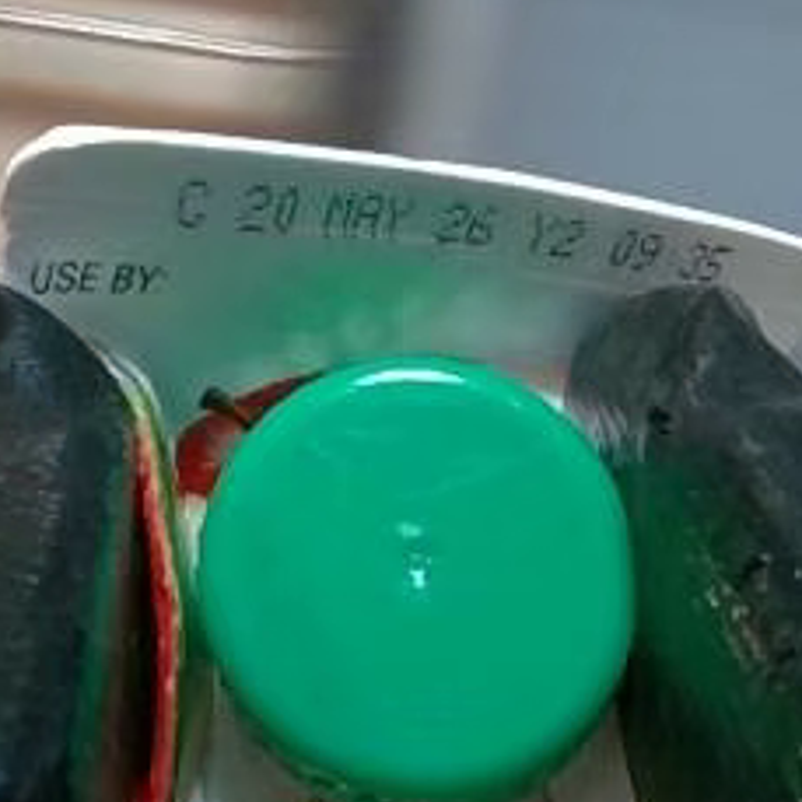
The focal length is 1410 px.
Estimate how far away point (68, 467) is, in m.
0.077
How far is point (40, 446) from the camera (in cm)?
7.8
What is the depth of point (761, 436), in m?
0.078
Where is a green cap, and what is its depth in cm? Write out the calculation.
Pixel: (415, 590)
Opposite edges: (261, 426), (576, 740)
Apparent size = sqrt((576 - 261)^2 + (740 - 426)^2) = 445 px
True size ≈ 2.5 cm
Depth = focal length * true size / apparent size = 1410 * 2.5 / 445 = 7.9 cm
